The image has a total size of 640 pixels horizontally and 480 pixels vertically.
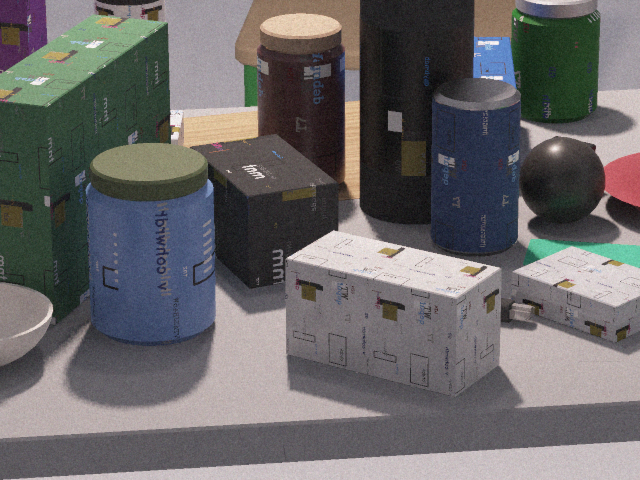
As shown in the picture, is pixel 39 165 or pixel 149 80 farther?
pixel 149 80

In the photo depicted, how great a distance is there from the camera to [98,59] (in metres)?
1.896

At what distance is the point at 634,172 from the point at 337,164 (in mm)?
238

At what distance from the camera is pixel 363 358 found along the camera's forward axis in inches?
69.93

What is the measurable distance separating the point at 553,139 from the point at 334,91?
17.9 centimetres

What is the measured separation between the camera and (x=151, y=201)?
1787mm

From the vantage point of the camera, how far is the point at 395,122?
2.011 metres

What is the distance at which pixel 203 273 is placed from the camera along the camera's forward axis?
1.822m

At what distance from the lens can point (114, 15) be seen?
2.196m

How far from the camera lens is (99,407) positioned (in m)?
1.734

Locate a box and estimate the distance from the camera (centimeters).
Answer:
(582, 292), 184.0 centimeters

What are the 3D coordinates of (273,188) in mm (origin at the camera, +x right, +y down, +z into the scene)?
(-34, -37, 1909)

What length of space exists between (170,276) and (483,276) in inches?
8.54

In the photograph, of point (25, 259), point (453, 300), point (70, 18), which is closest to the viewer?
point (453, 300)

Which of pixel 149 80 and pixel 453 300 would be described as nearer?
pixel 453 300

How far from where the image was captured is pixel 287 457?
172.0 centimetres

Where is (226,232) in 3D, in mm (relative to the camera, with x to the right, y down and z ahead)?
(-69, -6, 1947)

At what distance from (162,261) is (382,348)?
16.4 cm
